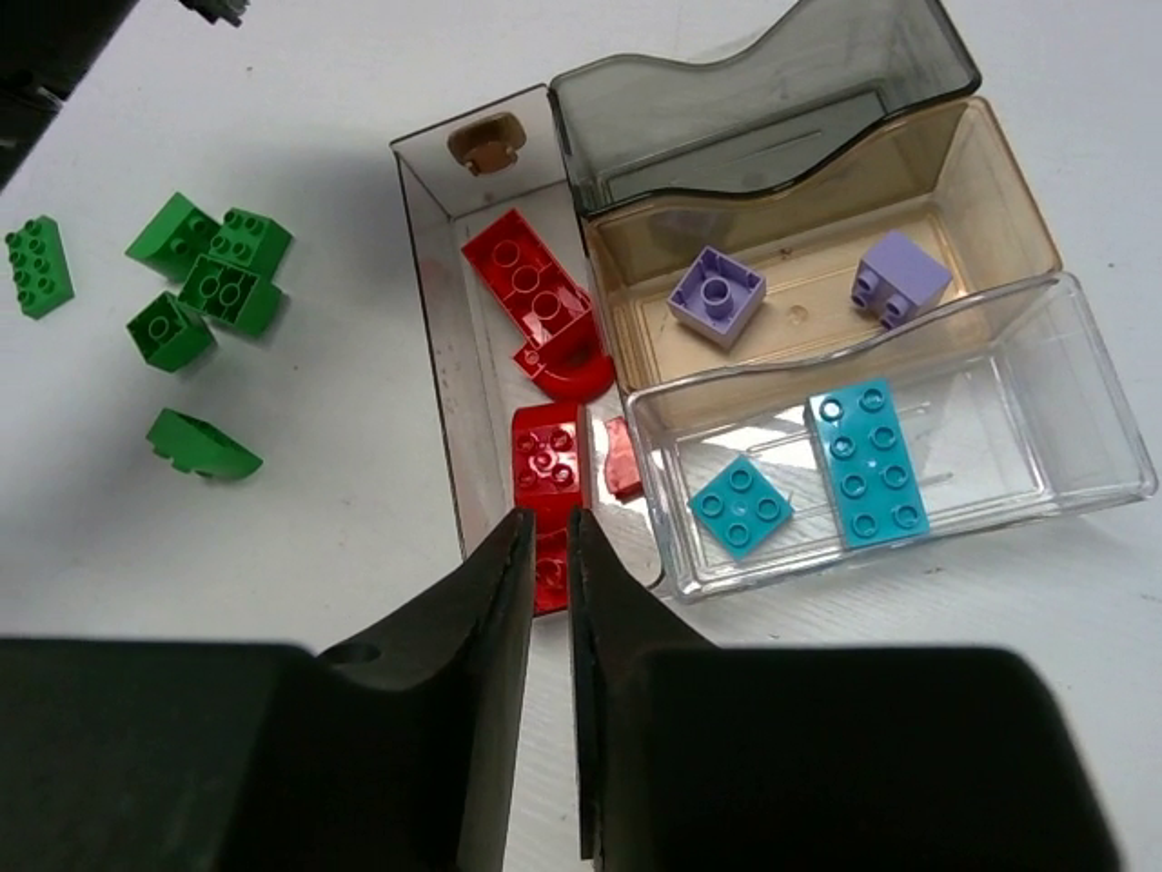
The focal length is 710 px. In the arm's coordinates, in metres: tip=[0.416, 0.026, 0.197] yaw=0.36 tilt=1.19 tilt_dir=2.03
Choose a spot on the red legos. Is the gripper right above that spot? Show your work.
Red legos: pixel (527, 287)
Spot straight below the gripper: (662, 597)
Gap right in the image ≈ -0.054 m
Gap up in the image ≈ 0.137 m
Image right, in the arm's axes = (cos(yaw), sin(yaw)) = (cos(0.36), sin(0.36)) = (0.936, 0.352)
Image up, in the arm's axes = (-sin(yaw), cos(yaw)) = (-0.352, 0.936)
Move = gap right × image right + gap up × image up = -0.054 × (0.936, 0.352) + 0.137 × (-0.352, 0.936) = (-0.099, 0.109) m
Target = tip + move = (0.416, 0.026) + (-0.099, 0.109) = (0.317, 0.135) m
Length of the move = √((-0.099)² + 0.109²) = 0.147 m
Lined up (within 0.02 m)? 0.147 ≥ 0.02, so no
